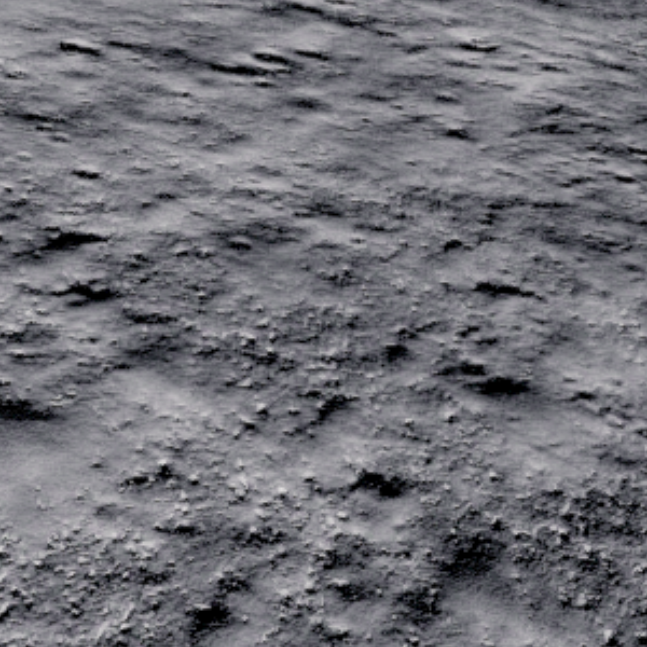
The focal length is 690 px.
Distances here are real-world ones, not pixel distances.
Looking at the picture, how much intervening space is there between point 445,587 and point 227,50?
37.9 ft

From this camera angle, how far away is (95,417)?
285 inches

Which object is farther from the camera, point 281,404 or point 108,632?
point 281,404

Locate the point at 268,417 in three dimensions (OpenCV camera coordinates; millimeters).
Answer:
(-627, 1007, 7878)

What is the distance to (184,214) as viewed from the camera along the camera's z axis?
32.6 feet

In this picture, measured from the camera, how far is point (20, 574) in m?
5.97

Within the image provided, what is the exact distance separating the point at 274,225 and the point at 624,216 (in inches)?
273

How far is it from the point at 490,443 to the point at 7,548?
5289mm

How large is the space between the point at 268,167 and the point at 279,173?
0.23 meters

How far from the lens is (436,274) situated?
10.4 m

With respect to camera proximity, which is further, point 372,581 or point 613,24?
point 613,24

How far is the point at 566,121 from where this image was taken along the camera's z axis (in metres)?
15.3

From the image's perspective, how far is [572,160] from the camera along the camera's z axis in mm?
14092

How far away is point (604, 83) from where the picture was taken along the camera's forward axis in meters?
17.4

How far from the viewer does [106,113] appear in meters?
11.4

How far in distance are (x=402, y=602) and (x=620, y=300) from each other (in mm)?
6585

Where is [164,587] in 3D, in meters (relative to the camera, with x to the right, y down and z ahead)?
(-1.39, 2.26, 6.27)

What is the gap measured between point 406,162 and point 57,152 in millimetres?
6125

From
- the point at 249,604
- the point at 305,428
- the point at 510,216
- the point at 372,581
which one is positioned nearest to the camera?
the point at 249,604

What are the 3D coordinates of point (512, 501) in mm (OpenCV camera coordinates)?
(2077, 1916, 7976)

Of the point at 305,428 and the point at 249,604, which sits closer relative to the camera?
the point at 249,604

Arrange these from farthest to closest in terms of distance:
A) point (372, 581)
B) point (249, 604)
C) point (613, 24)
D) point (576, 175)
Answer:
point (613, 24), point (576, 175), point (372, 581), point (249, 604)

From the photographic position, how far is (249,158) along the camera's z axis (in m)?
11.5
